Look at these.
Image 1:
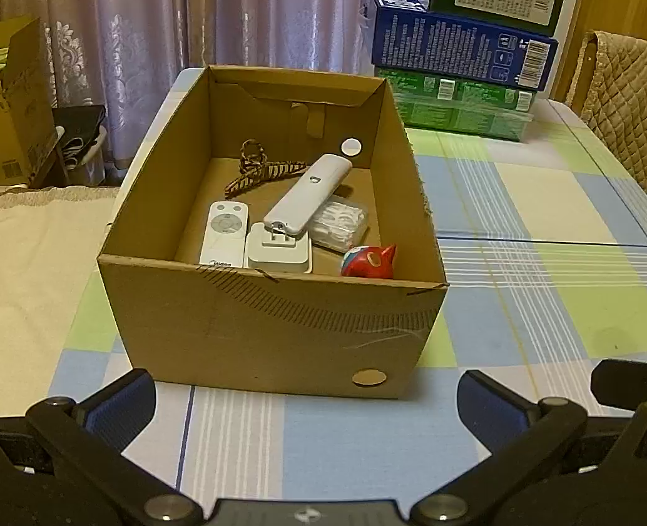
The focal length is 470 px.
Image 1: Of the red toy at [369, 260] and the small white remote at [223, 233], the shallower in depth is the red toy.
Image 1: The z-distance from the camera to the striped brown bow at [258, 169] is 53.6 centimeters.
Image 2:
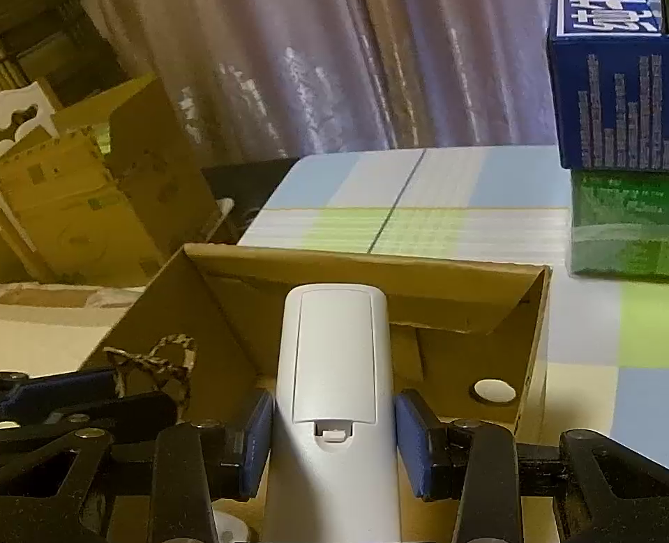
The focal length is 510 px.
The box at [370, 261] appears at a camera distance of 25.2 centimeters.
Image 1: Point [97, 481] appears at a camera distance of 6.3 centimeters.
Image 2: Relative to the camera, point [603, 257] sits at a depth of 34.6 centimeters.
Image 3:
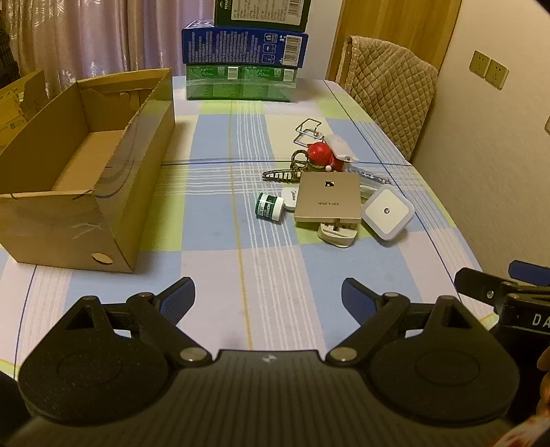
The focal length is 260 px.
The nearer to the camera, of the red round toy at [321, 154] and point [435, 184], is the red round toy at [321, 154].
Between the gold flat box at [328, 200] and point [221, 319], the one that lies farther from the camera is the gold flat box at [328, 200].
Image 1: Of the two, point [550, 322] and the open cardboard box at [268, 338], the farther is point [550, 322].
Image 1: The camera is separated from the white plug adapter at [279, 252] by 43.2 centimeters.
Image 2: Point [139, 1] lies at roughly 142.5 centimeters from the camera.
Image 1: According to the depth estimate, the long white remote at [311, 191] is 47.7 centimeters from the camera.
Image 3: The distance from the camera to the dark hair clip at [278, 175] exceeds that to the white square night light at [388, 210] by 8.0 centimeters.
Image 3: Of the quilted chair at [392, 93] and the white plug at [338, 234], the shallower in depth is the white plug.
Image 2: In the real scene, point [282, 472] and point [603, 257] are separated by 30.8 centimeters, point to point.
